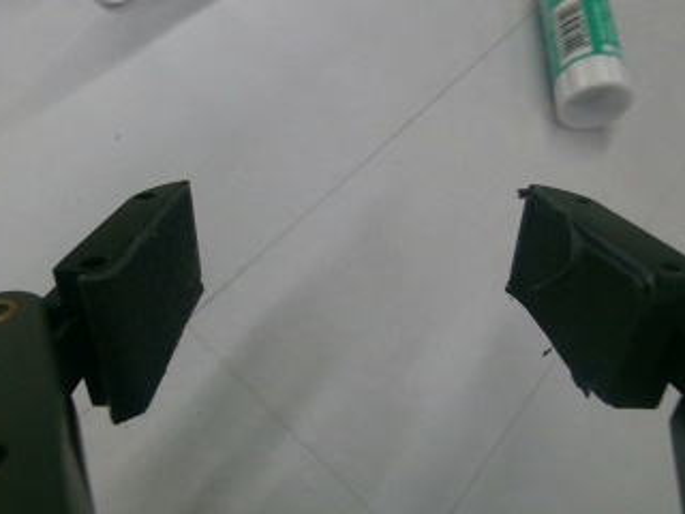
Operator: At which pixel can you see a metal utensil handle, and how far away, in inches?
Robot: I can't spot any metal utensil handle.
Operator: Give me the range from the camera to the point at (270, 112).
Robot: ~7.0 inches
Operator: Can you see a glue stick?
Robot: yes
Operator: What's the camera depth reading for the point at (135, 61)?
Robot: ~7.3 inches
